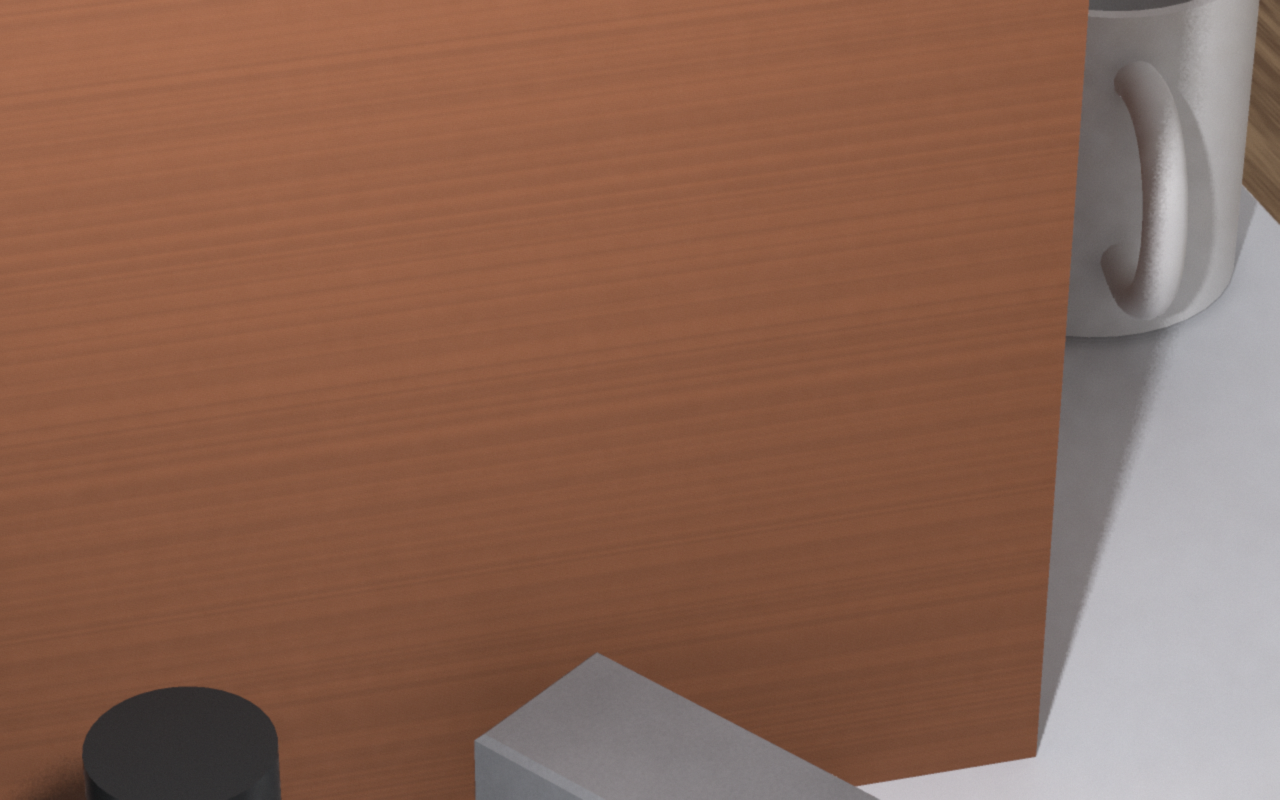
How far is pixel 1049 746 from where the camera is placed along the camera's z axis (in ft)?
2.885

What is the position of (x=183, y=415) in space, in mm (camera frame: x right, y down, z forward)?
(-82, 3, 778)

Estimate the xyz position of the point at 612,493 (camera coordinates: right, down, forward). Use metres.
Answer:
(-0.005, 0.017, 0.812)

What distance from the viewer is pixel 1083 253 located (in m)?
0.987

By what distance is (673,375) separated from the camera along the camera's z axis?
0.801 metres

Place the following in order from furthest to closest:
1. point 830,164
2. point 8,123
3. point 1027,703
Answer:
point 1027,703 > point 830,164 > point 8,123

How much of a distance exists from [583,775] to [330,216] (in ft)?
0.370

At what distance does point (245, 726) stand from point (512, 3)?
0.480 feet

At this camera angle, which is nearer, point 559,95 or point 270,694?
point 559,95

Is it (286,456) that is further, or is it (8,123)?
(286,456)

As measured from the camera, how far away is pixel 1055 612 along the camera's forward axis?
36.07 inches

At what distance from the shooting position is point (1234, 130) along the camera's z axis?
98.8cm

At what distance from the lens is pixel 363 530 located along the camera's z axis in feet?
2.634

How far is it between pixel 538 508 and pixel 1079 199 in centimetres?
21.6

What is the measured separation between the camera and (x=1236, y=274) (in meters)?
1.024

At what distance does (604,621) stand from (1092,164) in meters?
0.204

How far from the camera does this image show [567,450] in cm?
80.4

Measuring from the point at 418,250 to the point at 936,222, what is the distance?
9.7cm

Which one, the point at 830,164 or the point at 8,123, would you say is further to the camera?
the point at 830,164

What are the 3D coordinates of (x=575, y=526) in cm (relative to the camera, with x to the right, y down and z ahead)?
(-1.2, 2.4, 81.5)

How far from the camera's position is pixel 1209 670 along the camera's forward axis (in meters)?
0.900

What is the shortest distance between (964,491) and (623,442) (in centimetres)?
7.1

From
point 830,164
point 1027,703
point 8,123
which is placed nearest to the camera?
point 8,123
